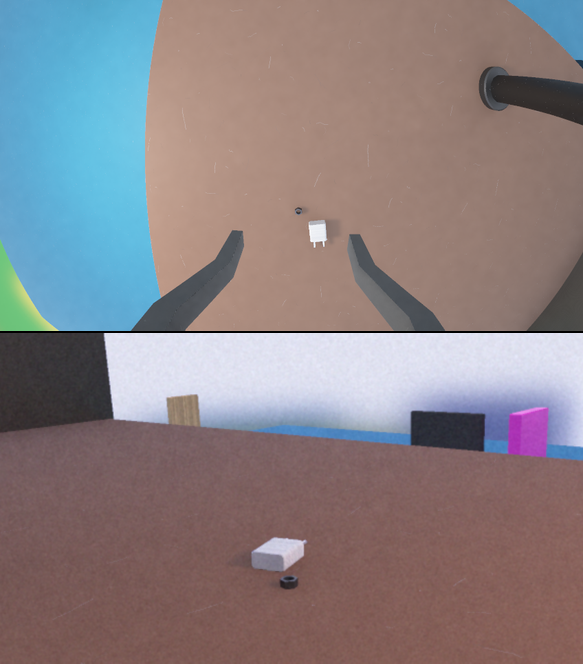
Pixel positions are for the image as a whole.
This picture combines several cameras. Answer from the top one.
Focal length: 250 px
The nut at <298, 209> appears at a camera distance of 46.3 cm.
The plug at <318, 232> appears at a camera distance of 46.6 cm.
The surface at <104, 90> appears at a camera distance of 105.5 cm.
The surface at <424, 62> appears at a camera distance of 36.9 cm.
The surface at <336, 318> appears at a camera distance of 57.4 cm.
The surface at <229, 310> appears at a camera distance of 58.6 cm.
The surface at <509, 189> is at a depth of 43.1 cm.
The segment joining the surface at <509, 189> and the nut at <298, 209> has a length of 52.2 cm.
